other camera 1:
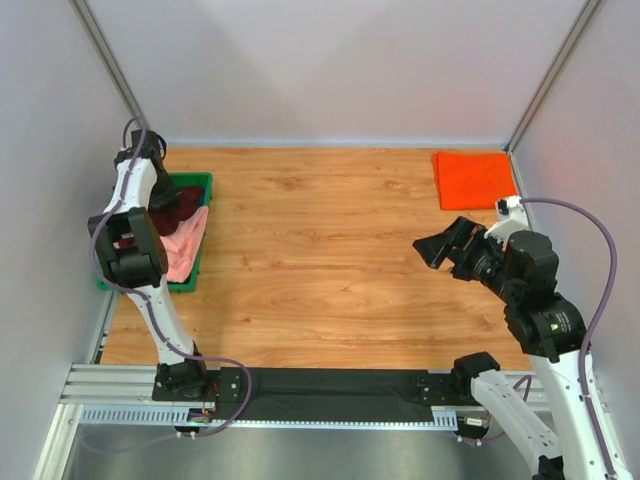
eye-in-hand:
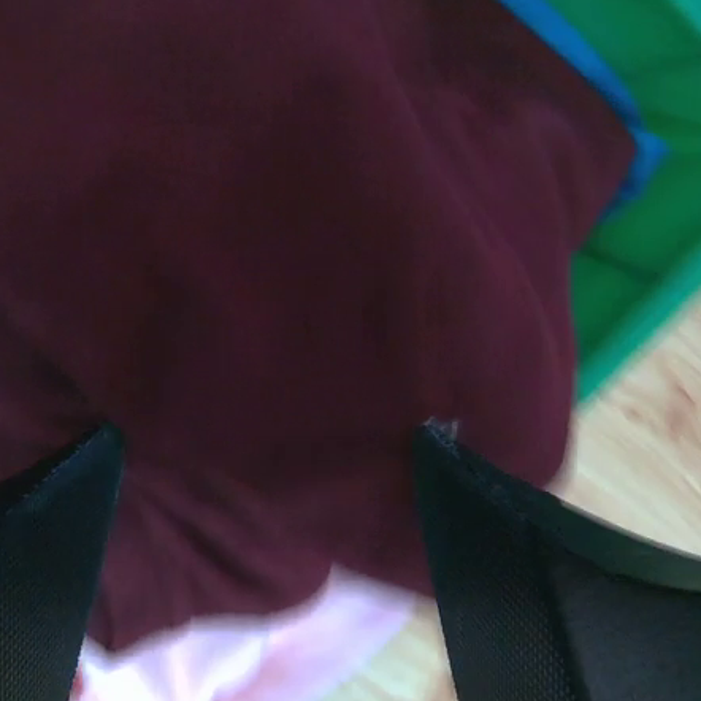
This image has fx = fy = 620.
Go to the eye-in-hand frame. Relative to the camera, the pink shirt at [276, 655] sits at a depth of 230 mm.
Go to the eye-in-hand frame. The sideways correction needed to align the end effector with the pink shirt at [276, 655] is 3 mm to the right.
